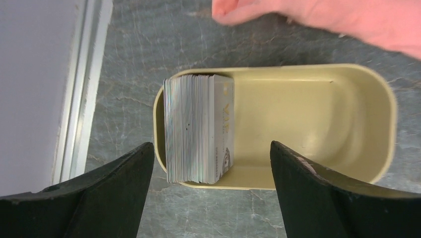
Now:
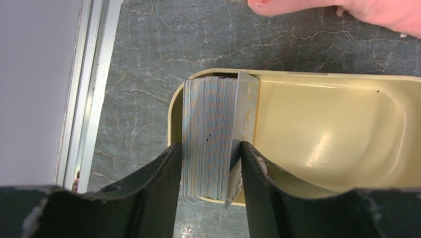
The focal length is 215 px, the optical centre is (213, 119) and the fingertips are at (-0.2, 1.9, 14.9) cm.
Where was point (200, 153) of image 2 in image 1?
[181, 141]
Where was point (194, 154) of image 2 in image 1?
[176, 143]
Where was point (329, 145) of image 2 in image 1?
[297, 132]
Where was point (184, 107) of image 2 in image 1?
[165, 103]
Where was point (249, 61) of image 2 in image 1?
[220, 65]
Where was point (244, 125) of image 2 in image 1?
[224, 116]
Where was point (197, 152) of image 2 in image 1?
[178, 141]
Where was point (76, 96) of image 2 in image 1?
[70, 109]
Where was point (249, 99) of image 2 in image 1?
[226, 95]
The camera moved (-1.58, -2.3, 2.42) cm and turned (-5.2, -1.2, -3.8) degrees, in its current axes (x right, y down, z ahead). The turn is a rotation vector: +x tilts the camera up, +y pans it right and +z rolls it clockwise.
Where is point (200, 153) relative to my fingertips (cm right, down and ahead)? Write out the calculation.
Match in image 1: (181, 141)
Lens distortion: small
Without the rotation = (181, 141) rotated by (5.2, 1.2, 3.8) degrees = (185, 119)
Shift in y = 119 - 153 = -34 px
Pixels from centre = 119 - 119 = 0 px
Depth = (focal length * move down - pixels from centre * move ahead) / shift = (215 * (-2.3) - 0 * 2.42) / (-34) = (-494.5 - 0) / (-34) = -494.5 / (-34) = 14.5 cm
Right of the camera = (x - centre x) * depth / focal length = (200 - 213) * 14.5 / 215 = -0.9 cm
Down from the camera = (y - centre y) * depth / focal length = (153 - 119) * 14.5 / 215 = 2.3 cm
From the fingertips = (right, down, depth) - fingertips = (-0.9, 2.3, 14.5) - (-0.2, 1.9, 14.9) = (-0.7, 0.4, -0.4) cm
Would closing now pinch that exact spot? yes
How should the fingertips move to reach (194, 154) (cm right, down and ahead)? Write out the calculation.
Match in image 1: (176, 143)
Lens distortion: small
Without the rotation = (176, 143) rotated by (5.2, 1.2, 3.8) degrees = (180, 121)
Shift in y = 121 - 154 = -33 px
Pixels from centre = 121 - 119 = 2 px
Depth = (focal length * move down - pixels from centre * move ahead) / shift = (215 * (-2.3) - 2 * 2.42) / (-33) = (-494.5 - 4.84) / (-33) = -499.34 / (-33) = 15.1 cm
Right of the camera = (x - centre x) * depth / focal length = (194 - 213) * 15.1 / 215 = -1.3 cm
Down from the camera = (y - centre y) * depth / focal length = (154 - 119) * 15.1 / 215 = 2.5 cm
From the fingertips = (right, down, depth) - fingertips = (-1.3, 2.5, 15.1) - (-0.2, 1.9, 14.9) = (-1.1, 0.6, 0.2) cm
Would closing now pinch that exact spot? yes
